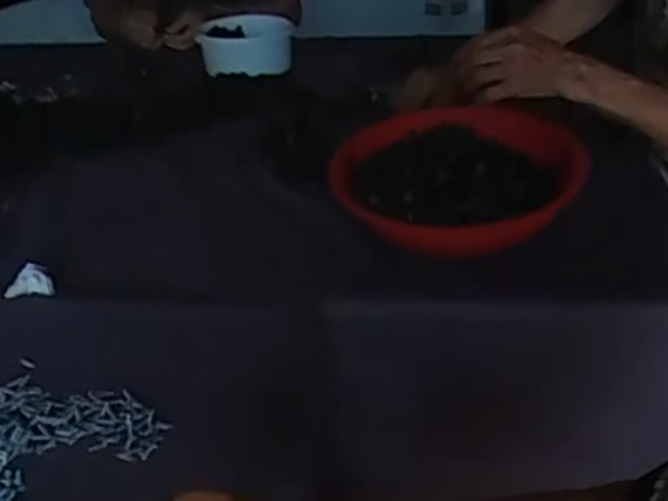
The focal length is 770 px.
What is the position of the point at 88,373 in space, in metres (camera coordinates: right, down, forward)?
(-0.207, 0.104, 0.663)

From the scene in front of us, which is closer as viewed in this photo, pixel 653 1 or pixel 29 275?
pixel 29 275

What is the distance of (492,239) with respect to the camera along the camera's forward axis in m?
0.697

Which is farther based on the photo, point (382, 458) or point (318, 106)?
point (318, 106)

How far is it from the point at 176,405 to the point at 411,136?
0.373 meters

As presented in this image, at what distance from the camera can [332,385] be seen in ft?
2.197

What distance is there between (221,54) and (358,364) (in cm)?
76.0

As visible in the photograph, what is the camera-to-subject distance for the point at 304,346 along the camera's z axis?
65.2cm

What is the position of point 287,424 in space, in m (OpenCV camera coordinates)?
(-0.041, 0.153, 0.682)

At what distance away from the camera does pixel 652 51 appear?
0.949 meters

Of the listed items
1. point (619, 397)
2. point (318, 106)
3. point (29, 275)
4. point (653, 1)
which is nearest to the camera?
point (619, 397)

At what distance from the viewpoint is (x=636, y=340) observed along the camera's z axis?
669 millimetres

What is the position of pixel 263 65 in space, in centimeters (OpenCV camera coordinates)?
(-11.5, -30.5, 127.5)

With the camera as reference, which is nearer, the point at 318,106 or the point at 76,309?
the point at 76,309

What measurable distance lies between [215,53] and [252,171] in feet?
1.342

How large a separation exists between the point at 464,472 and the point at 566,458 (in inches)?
3.66

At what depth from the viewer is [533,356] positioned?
2.213 ft

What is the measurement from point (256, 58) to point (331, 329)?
0.733 m

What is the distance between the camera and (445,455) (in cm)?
70.6

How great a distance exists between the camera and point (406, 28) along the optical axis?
249.5cm

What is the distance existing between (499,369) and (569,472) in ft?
0.390

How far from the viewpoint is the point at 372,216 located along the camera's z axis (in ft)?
2.466

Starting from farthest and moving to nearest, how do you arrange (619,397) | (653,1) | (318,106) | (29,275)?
(318,106) → (653,1) → (29,275) → (619,397)
